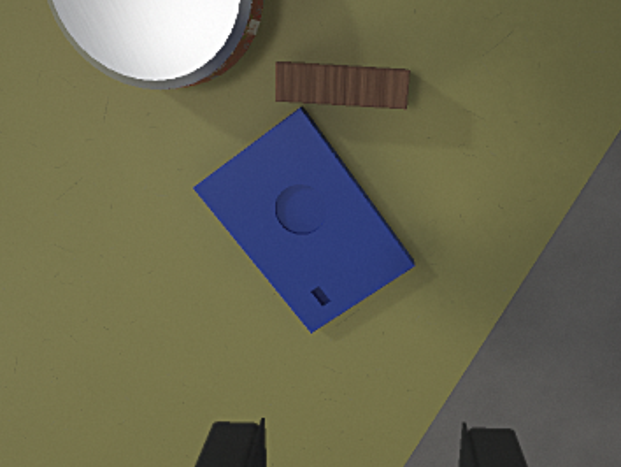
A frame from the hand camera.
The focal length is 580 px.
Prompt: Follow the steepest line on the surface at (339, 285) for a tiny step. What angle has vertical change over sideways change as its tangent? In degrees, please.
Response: 0

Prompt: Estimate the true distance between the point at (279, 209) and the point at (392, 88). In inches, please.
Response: 3.2

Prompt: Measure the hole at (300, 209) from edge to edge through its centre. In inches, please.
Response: 1.0

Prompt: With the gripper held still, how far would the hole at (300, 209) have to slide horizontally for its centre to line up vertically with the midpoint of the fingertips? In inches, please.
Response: 1.3

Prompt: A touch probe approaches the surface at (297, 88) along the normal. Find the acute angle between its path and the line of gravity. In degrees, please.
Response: 0

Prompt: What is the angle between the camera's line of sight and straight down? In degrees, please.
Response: 18

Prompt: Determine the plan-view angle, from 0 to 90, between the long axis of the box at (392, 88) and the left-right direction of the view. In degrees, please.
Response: 2

